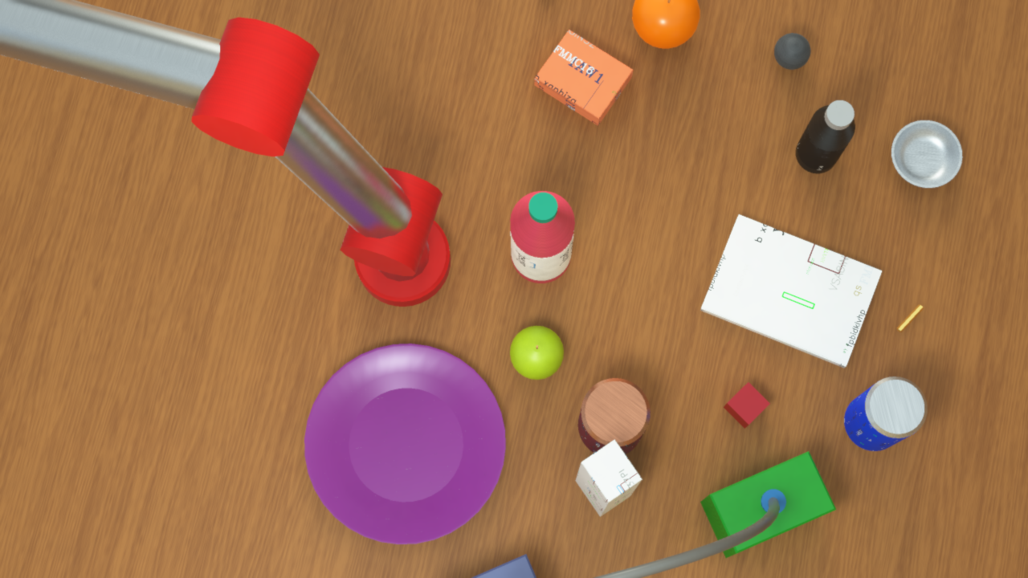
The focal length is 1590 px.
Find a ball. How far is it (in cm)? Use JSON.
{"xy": [792, 51], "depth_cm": 185.3}
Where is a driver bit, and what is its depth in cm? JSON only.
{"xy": [910, 318], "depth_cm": 181.7}
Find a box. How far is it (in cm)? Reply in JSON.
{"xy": [583, 77], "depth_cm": 186.2}
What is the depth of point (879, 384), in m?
1.684
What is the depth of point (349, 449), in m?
1.791
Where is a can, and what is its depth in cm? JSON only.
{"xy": [886, 413], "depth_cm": 167.7}
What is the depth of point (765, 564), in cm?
176.3
